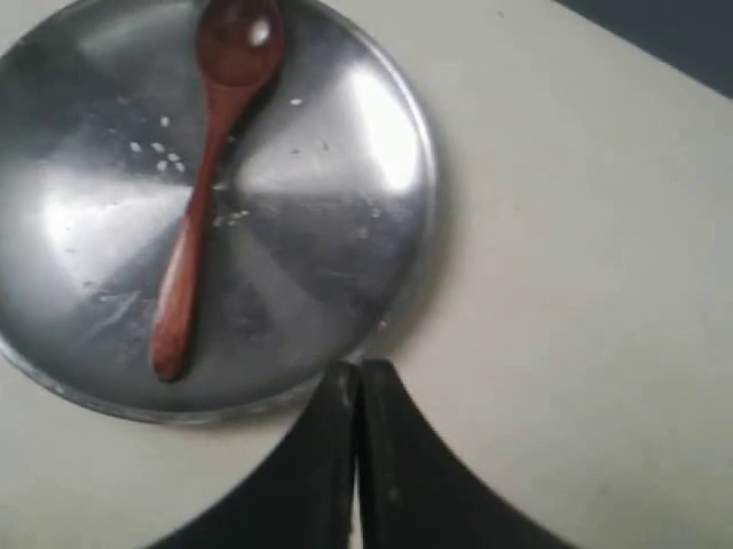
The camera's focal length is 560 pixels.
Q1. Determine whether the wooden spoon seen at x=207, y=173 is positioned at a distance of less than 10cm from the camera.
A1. no

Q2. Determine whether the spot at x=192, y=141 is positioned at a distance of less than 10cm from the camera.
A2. no

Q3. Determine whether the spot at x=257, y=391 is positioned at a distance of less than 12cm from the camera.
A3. no

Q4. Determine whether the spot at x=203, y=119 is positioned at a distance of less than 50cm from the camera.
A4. yes

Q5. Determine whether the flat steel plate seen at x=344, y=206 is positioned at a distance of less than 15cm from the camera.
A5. no

